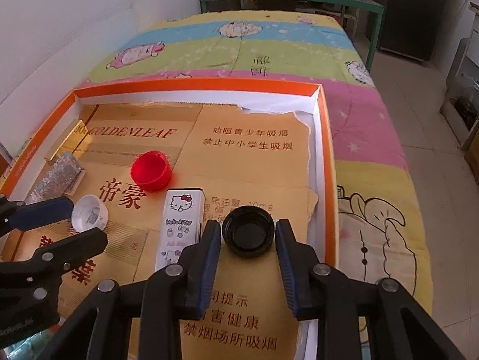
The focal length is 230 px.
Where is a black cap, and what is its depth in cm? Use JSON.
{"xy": [248, 228], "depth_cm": 13.4}
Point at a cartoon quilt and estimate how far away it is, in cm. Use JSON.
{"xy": [381, 230], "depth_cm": 13.4}
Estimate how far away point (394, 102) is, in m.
1.098
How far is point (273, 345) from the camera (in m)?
0.095
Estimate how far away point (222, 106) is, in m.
0.216
